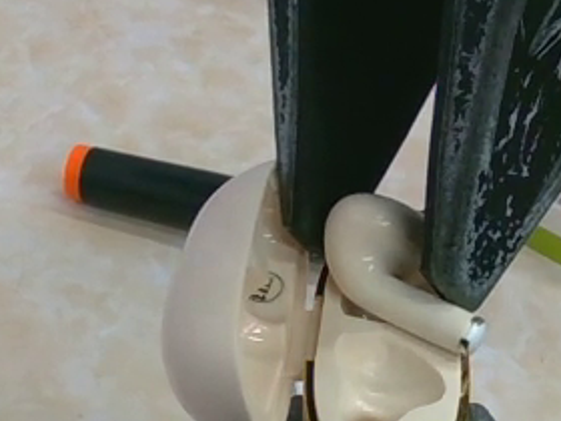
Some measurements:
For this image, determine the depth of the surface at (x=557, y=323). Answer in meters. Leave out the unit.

0.496

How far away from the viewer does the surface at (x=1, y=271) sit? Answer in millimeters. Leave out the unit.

487

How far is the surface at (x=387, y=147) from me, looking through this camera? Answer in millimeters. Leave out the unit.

144

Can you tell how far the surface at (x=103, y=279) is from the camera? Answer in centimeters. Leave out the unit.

49.0

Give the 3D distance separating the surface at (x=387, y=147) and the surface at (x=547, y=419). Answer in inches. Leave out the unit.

13.7

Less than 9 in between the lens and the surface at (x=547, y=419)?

no

